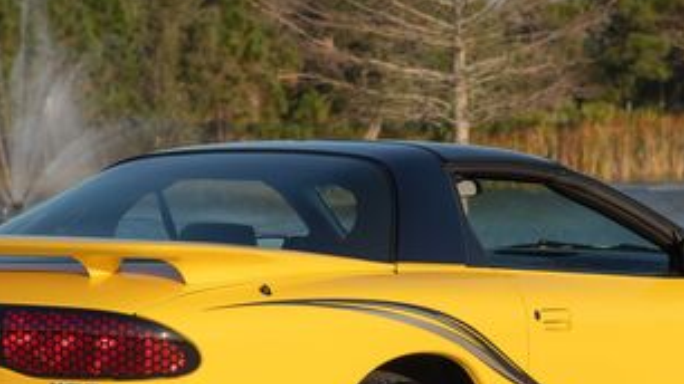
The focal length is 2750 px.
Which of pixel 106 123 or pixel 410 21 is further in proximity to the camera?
pixel 106 123

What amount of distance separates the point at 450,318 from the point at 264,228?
0.76 m

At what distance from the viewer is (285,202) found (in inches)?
346

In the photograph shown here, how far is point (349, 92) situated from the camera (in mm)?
40591

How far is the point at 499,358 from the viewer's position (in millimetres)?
8596

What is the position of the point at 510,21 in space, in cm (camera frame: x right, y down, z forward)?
(230, -233, 3758)

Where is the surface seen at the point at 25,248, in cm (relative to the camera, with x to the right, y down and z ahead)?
(-92, 17, 797)

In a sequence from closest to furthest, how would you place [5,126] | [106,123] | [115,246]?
1. [115,246]
2. [5,126]
3. [106,123]

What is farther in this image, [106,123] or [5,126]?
[106,123]

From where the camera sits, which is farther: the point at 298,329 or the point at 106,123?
the point at 106,123

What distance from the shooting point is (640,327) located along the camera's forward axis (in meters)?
9.19

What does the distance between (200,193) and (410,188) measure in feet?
7.78

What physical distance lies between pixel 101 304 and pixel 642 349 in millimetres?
2269

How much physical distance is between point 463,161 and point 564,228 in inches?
1674

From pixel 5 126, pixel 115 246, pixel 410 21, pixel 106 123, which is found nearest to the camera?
pixel 115 246

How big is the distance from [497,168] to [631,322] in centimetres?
68

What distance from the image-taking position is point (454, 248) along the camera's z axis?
344 inches

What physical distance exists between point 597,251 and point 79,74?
63.1 meters

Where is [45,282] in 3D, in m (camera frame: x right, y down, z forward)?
(-0.84, 0.26, 7.82)

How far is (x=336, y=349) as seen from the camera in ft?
26.3

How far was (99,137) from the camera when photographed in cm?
5773

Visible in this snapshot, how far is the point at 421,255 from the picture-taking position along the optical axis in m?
8.63

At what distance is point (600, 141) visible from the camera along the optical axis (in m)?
64.5
